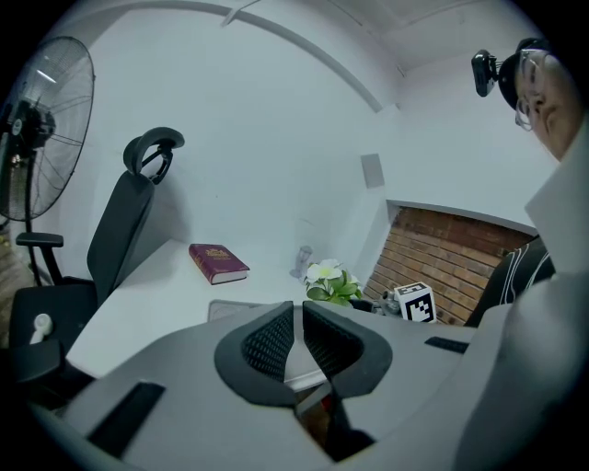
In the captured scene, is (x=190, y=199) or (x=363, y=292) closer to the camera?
(x=190, y=199)

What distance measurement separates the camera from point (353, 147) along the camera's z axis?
2.554ft

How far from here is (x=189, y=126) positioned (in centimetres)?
42.4

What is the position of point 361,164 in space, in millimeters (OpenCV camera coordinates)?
(444, -476, 833)

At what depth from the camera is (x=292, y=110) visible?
0.58 m

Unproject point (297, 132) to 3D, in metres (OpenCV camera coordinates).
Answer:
(0.011, -0.529, 0.623)

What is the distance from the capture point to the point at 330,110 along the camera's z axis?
653 millimetres

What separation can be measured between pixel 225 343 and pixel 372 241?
0.94m

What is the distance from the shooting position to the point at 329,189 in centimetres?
78.1

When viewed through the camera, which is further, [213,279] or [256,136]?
[256,136]

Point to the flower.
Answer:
(330, 280)

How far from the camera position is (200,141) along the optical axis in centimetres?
46.6

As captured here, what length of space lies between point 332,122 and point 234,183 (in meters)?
0.67

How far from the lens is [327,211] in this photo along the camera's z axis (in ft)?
2.66

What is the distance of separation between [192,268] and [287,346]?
1.587ft

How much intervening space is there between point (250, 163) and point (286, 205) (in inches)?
10.64

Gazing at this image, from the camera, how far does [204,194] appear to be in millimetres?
540

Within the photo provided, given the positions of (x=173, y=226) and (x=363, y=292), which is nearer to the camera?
(x=173, y=226)
